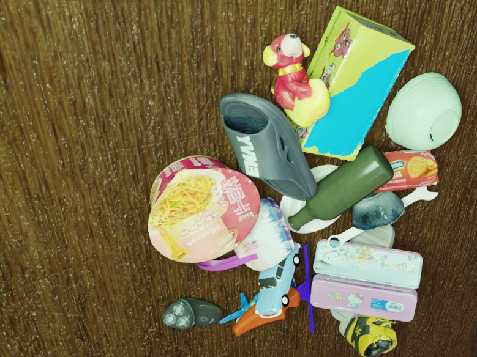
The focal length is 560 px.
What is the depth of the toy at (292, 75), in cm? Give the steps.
Edge pixels: (275, 38), (314, 124)
Physical span ≈ 14.0 cm
Span in pixels = √((314 − 275)² + (124 − 38)²) = 94 px
Distance from the camera = focal length × physical span ÷ span in pixels = 560 × 14.0 ÷ 94 = 83.4 cm
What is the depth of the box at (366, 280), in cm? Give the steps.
Edge pixels: (313, 267), (419, 284)
Physical span ≈ 21.5 cm
Span in pixels = √((419 − 313)² + (284 − 267)²) = 107 px
Distance from the camera = focal length × physical span ÷ span in pixels = 560 × 21.5 ÷ 107 = 112.5 cm
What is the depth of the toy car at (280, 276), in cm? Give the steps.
Edge pixels: (294, 243), (271, 316)
Physical span ≈ 14.2 cm
Span in pixels = √((294 − 271)² + (316 − 243)²) = 77 px
Distance from the camera = focal length × physical span ÷ span in pixels = 560 × 14.2 ÷ 77 = 103.3 cm
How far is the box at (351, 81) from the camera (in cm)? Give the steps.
Edge pixels: (375, 21), (310, 153)
Physical span ≈ 23.6 cm
Span in pixels = √((375 − 310)² + (153 − 21)²) = 147 px
Distance from the camera = focal length × physical span ÷ span in pixels = 560 × 23.6 ÷ 147 = 89.9 cm
